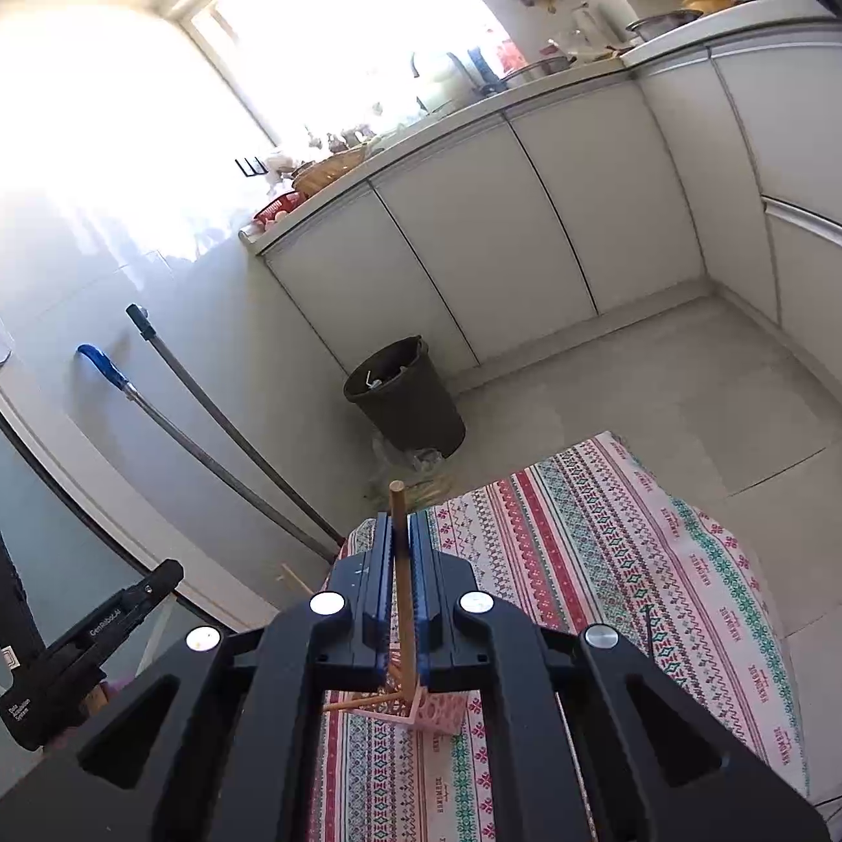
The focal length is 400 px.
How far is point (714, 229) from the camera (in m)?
0.706
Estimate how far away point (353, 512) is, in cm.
107.4
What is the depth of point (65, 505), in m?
0.362
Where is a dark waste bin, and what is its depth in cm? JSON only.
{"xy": [410, 407], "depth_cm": 101.2}
